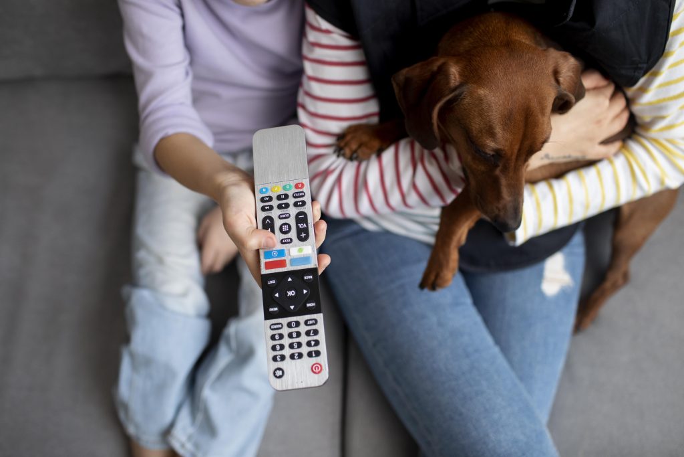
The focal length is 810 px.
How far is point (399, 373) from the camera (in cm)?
85.5
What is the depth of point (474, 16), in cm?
79.6
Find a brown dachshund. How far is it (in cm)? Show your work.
Location: (496, 136)
Edge pixels: (433, 59), (620, 286)
Apparent size = √((620 − 433)² + (286 − 59)²) = 294 px
Physical size ≈ 28.2 cm
Distance from the camera = focal length × physical size / apparent size = 810 × 28.2 / 294 = 77.7 cm
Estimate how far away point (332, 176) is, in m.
0.856
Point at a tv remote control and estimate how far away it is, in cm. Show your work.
Location: (289, 261)
Edge pixels: (277, 127), (300, 387)
Apparent size = √((300 − 277)² + (387 − 127)²) = 261 px
Physical size ≈ 22.4 cm
Distance from the camera = focal length × physical size / apparent size = 810 × 22.4 / 261 = 69.5 cm
